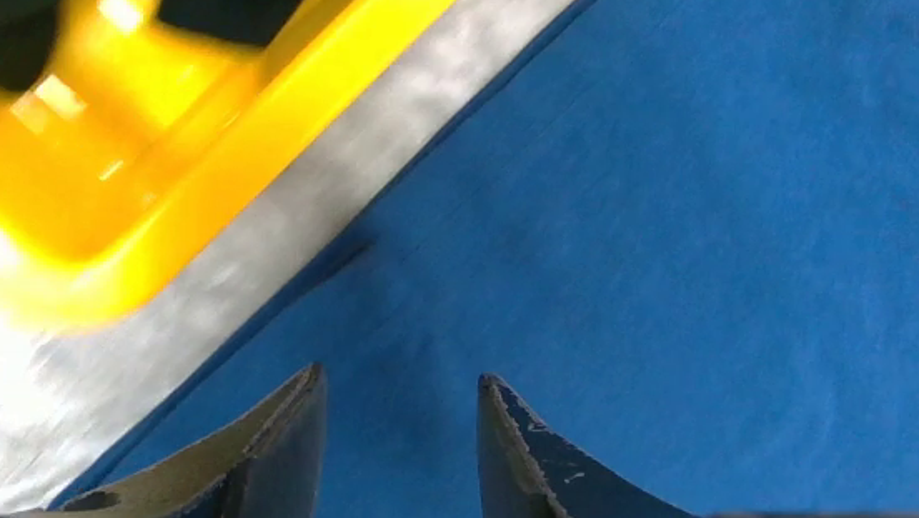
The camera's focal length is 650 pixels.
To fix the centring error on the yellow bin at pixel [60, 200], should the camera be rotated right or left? left
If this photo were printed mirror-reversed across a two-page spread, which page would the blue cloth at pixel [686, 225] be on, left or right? left
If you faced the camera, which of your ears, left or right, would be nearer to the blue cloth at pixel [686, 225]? left
